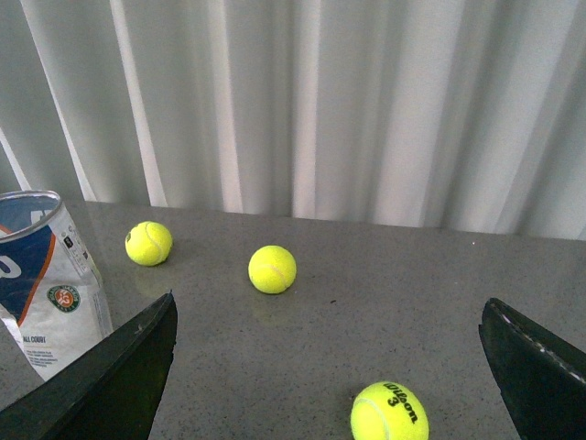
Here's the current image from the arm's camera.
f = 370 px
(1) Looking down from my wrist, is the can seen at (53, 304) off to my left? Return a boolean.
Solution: True
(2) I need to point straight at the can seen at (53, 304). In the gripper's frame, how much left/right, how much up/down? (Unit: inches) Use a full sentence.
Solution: The sideways and vertical offset from the gripper's axis to the can seen at (53, 304) is 7.7 in left and 4.9 in down.
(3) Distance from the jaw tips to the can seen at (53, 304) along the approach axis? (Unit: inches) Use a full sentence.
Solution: The forward distance from the fingertips along the approach axis to the can seen at (53, 304) is 5.3 in.
